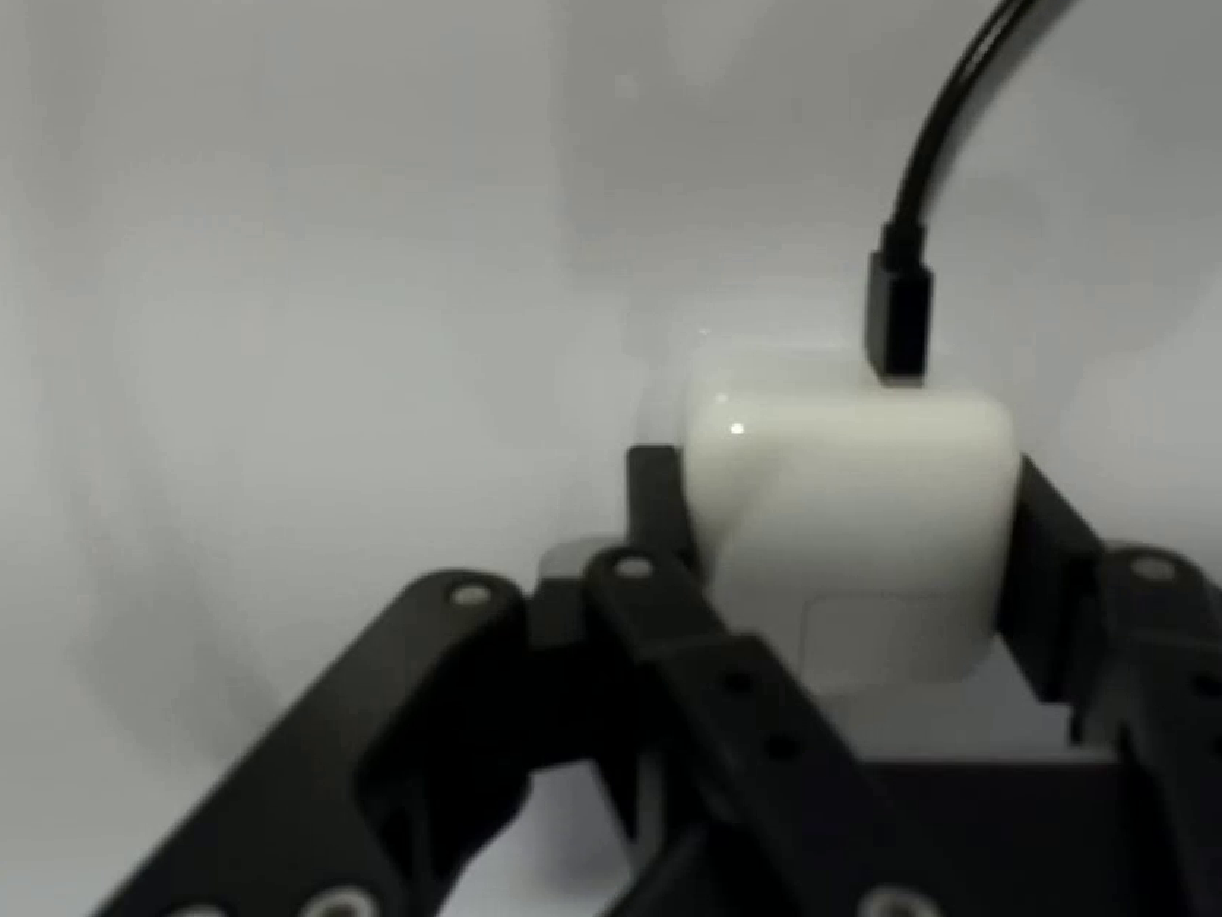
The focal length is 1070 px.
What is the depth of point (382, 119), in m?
0.158
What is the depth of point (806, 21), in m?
0.154
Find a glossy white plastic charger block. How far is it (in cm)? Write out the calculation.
Pixel: (849, 473)
Edge pixels: (851, 356), (851, 691)
Apparent size = 691 - 356 = 335 px
Physical size: about 4.9 cm
Depth = focal length * physical size / apparent size = 1070 * 4.9 / 335 = 15.7 cm
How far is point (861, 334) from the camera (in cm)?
17.0
